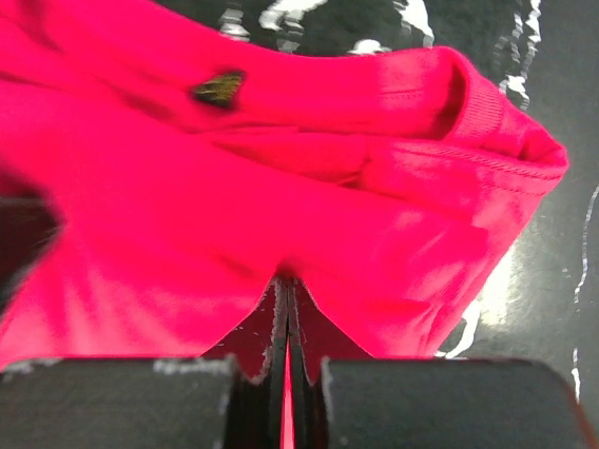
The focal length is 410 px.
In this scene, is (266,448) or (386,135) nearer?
(266,448)

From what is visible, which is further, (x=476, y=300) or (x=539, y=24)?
(x=476, y=300)

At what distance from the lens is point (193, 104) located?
152 mm

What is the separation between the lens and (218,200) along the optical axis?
144 mm

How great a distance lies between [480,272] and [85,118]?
148 millimetres

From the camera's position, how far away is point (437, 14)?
14.8 centimetres

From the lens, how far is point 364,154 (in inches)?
5.79

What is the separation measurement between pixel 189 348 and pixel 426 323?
0.09 meters

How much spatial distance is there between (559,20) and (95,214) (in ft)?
0.59

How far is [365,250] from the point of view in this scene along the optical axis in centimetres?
14.0

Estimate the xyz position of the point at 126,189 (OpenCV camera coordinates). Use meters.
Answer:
(-0.060, -0.012, 0.142)

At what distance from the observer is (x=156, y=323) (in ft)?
0.51

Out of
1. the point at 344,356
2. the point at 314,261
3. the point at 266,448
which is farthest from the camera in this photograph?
the point at 314,261

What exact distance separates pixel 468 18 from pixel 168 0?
0.11 metres

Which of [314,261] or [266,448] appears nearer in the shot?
[266,448]

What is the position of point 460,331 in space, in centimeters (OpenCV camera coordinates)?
(7.0, 4.7, 17.9)

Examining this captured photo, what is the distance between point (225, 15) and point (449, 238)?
113mm

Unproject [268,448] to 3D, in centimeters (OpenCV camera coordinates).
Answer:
(-0.5, 3.3, 6.0)

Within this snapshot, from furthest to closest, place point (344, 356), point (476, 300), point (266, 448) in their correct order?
point (476, 300), point (344, 356), point (266, 448)

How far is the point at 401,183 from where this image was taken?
0.14 metres

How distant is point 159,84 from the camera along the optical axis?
15.0 cm

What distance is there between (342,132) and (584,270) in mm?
117

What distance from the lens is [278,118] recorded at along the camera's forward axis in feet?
0.50
